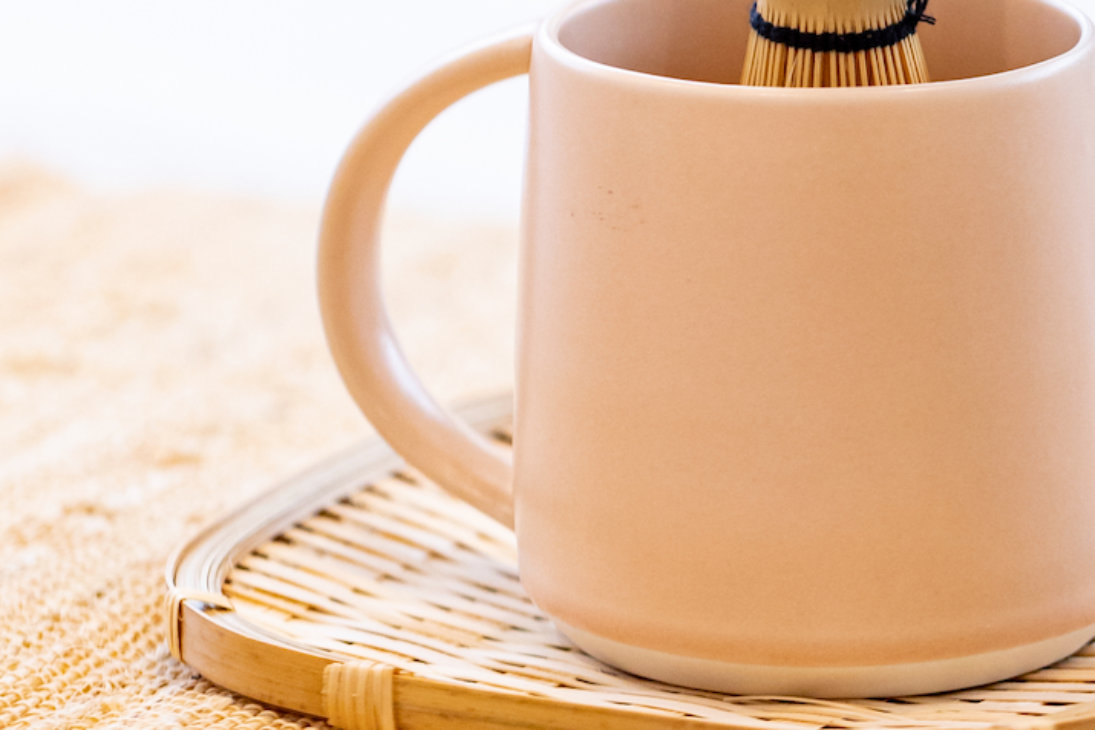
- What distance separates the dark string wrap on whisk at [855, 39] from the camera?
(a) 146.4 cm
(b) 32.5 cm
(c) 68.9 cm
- c
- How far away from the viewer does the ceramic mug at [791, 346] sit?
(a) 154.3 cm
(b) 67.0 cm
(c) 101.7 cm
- b
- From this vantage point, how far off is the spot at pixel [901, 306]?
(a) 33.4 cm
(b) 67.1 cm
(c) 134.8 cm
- b
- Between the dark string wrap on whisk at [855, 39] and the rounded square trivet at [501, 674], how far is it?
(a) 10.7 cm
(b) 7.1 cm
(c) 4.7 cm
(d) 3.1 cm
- a
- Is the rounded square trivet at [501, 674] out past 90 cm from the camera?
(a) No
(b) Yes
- a
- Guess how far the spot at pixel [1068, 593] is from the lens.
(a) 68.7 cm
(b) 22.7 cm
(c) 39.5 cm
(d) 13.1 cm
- a
